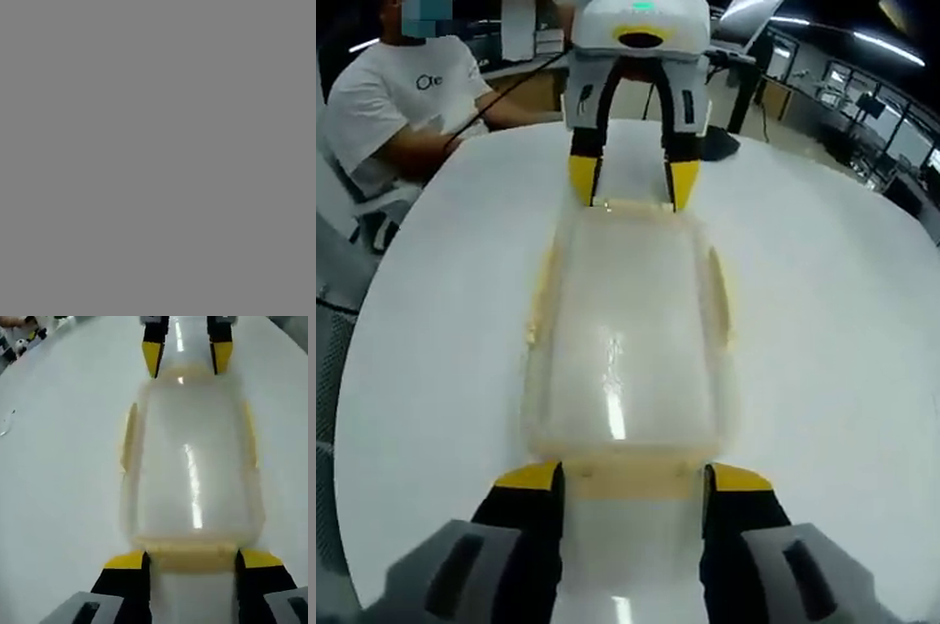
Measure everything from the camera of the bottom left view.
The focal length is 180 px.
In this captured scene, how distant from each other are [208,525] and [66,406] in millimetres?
237

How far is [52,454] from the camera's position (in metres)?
0.196

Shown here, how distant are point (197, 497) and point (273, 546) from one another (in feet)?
0.241

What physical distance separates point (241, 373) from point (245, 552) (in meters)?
0.200

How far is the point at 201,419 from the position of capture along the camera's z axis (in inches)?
6.50

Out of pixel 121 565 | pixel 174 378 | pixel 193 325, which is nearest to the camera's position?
pixel 121 565

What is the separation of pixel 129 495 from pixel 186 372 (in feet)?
0.526

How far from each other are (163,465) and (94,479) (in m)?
0.068

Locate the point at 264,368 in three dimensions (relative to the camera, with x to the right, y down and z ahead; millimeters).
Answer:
(140, -139, 179)

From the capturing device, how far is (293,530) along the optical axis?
0.106 m

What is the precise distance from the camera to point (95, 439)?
0.186 m

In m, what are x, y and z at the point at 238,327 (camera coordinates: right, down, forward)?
(0.144, -0.280, 0.238)

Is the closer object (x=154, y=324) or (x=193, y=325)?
(x=154, y=324)

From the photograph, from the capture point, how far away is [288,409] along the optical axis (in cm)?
14.8

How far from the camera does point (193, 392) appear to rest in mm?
182

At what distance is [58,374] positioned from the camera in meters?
0.286

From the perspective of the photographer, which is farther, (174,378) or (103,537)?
(174,378)

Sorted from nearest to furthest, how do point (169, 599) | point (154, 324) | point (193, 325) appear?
point (169, 599) → point (154, 324) → point (193, 325)

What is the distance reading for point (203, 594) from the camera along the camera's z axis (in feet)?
0.355

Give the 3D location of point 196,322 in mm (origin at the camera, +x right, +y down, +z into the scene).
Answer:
(65, -294, 265)

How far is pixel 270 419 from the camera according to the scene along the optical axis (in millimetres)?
148

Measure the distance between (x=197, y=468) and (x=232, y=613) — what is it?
12.4 cm

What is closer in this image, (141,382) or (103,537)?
(103,537)
